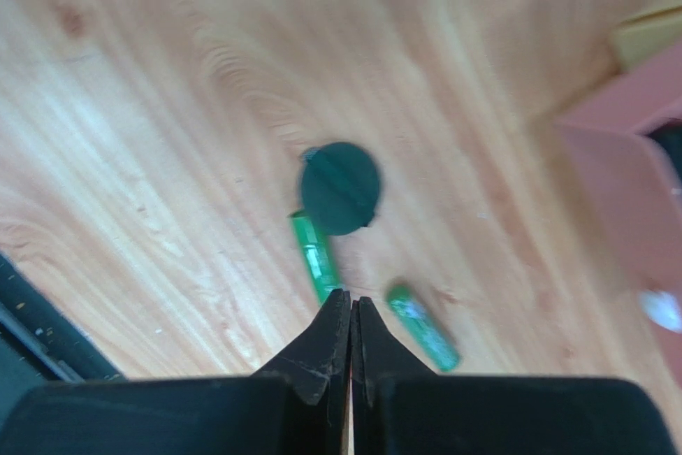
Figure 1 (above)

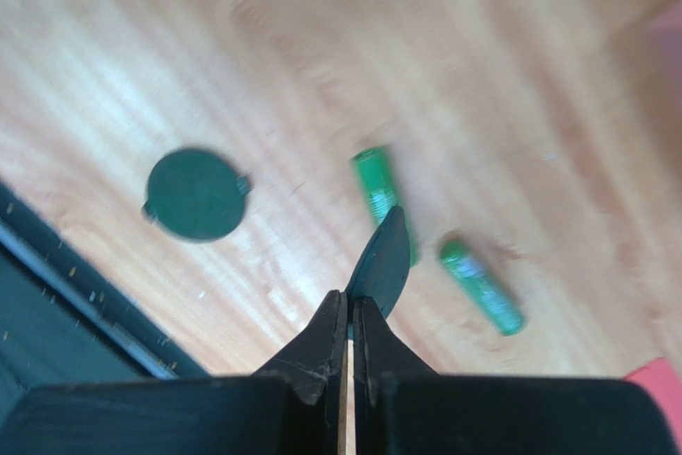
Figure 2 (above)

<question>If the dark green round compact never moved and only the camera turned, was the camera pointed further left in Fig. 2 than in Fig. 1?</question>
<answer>no</answer>
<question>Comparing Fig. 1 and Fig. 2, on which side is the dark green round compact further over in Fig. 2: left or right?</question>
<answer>left</answer>
